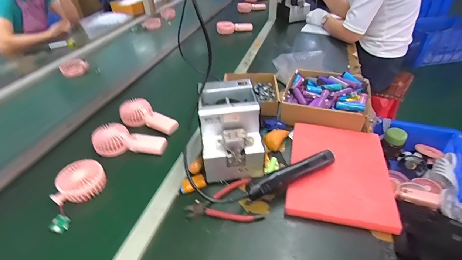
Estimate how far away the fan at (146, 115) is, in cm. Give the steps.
Edges: (119, 109), (178, 122)
Physical span across the view: about 17.0 cm
Apparent span = sqrt((178 - 119)^2 + (122 - 109)^2) = 60 px
Focal length: about 260 px
Depth = focal length * physical span / apparent span = 260 * 17.0 / 60 = 73.7 cm
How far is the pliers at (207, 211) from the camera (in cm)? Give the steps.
Edges: (185, 208), (247, 183)
Physical span across the view: about 13.3 cm
Apparent span = sqrt((247 - 185)^2 + (208 - 183)^2) = 67 px
Depth = focal length * physical span / apparent span = 260 * 13.3 / 67 = 51.6 cm
